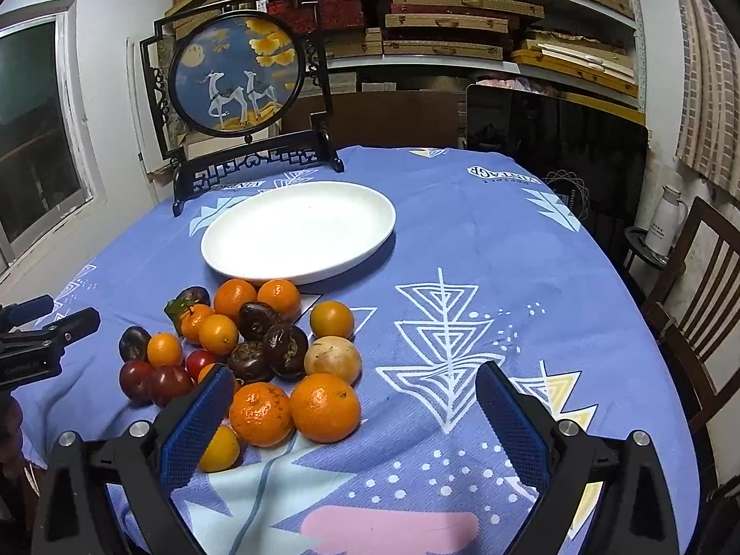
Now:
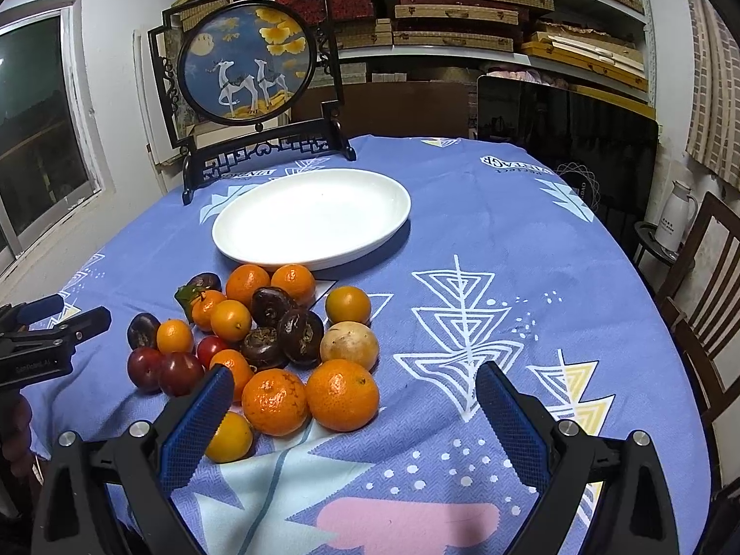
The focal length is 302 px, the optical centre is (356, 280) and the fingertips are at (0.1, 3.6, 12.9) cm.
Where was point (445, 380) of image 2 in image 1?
[425, 393]
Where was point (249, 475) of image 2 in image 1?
[236, 484]
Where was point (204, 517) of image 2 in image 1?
[194, 523]
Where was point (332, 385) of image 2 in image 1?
[314, 398]
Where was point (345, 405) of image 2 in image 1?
[327, 418]
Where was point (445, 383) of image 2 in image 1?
[425, 396]
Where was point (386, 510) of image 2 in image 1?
[368, 518]
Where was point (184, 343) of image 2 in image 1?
[174, 356]
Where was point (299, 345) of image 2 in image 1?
[284, 359]
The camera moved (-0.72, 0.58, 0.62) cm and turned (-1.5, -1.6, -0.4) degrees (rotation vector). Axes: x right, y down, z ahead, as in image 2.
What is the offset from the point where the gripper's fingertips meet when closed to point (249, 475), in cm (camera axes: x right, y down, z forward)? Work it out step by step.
Same point in image 1: (236, 484)
Lens distortion: too large to triangulate
Depth by eye ≈ 14.1 cm
Right of the camera ≈ -6.3 cm
Down from the camera ≈ 11.4 cm
From the fingertips = (right, down, depth) − fingertips = (-6.3, 11.4, 14.1) − (0.1, 3.6, 12.9) = (-6.4, 7.8, 1.2) cm
Between the fingers? no
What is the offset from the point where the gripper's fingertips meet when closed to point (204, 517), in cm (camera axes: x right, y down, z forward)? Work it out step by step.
Same point in image 1: (194, 523)
Lens distortion: too large to triangulate
Depth by eye ≈ 12.2 cm
Right of the camera ≈ -9.3 cm
Down from the camera ≈ 14.3 cm
From the fingertips = (right, down, depth) − fingertips = (-9.3, 14.3, 12.2) − (0.1, 3.6, 12.9) = (-9.4, 10.7, -0.7) cm
Between the fingers? no
